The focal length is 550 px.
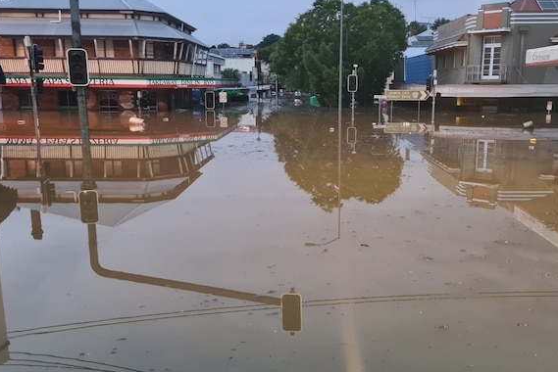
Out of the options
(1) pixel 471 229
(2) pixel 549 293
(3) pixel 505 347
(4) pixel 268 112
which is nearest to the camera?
(3) pixel 505 347

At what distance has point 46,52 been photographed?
4116cm

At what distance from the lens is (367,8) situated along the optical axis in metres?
51.1

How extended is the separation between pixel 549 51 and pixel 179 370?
20.3m

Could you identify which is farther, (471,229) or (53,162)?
(53,162)

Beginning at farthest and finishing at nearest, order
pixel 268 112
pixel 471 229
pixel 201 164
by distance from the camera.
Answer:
pixel 268 112, pixel 201 164, pixel 471 229

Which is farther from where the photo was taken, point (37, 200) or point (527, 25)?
point (527, 25)

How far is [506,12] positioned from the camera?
37855mm

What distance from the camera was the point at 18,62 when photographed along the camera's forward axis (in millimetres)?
41240

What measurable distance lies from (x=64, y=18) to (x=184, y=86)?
9828 millimetres

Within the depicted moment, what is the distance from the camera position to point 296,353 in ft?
17.6

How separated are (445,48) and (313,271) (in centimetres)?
4050

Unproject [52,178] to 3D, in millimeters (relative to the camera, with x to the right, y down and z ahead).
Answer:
(-6127, -201, 15281)

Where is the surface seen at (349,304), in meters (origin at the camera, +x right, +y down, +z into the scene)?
(0.85, 1.42, 6.48)

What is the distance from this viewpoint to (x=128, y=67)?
40.3 meters

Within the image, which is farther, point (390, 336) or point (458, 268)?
point (458, 268)

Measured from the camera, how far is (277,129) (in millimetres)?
30208

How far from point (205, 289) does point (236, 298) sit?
1.70ft

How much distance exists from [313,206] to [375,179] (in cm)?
356

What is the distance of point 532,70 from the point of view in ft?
127

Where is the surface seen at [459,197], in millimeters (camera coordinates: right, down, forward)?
(4177, 261, 12370)

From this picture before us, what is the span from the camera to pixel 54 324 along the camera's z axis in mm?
6138

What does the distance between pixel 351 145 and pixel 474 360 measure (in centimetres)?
1753
